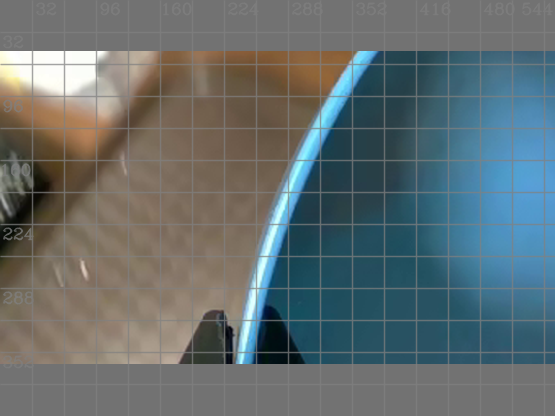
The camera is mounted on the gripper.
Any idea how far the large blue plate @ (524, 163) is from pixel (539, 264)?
about 2.6 centimetres
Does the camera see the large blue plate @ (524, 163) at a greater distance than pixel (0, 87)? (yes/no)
no
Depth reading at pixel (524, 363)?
about 13.9 centimetres
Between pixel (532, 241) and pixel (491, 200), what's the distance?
about 1.6 centimetres
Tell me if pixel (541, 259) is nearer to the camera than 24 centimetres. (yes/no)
yes
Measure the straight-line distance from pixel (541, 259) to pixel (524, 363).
about 2.5 centimetres
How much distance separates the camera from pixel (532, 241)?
about 13.8 centimetres
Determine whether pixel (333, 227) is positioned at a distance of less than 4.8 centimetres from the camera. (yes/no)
no
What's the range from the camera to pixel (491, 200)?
about 13.3 centimetres
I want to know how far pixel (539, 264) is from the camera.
about 13.9 centimetres
